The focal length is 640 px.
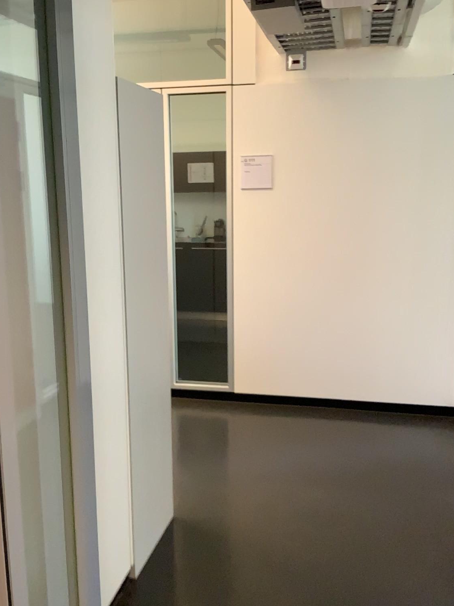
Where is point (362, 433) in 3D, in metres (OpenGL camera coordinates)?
(0.85, -0.81, -4.06)

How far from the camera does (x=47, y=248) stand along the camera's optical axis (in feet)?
5.68

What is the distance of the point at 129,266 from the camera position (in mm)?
2491

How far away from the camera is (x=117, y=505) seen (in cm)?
228

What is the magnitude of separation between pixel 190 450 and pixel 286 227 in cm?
160

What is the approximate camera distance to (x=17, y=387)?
1.64 meters

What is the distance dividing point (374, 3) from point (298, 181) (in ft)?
5.19

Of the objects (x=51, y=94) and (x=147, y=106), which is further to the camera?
(x=147, y=106)

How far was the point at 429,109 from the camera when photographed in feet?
13.1

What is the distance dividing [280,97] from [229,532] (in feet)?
8.87

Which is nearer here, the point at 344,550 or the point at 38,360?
the point at 38,360

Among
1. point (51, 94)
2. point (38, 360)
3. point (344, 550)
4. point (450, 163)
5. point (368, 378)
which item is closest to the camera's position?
point (51, 94)

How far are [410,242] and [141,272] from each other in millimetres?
2239

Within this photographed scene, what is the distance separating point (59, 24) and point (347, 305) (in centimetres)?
309

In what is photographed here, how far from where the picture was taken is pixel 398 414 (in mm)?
4377

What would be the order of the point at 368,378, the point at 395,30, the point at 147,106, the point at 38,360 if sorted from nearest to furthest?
the point at 38,360
the point at 147,106
the point at 395,30
the point at 368,378

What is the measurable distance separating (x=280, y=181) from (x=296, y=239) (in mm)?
393

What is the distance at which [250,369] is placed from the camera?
4536 mm

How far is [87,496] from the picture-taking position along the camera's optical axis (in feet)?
5.73

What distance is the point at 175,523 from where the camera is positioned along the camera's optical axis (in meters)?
2.94

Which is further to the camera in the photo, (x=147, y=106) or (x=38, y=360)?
(x=147, y=106)

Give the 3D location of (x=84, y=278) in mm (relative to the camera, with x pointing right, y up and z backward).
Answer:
(-378, 65, -1692)

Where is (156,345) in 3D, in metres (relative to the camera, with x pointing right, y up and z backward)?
(-0.29, -0.17, -2.64)
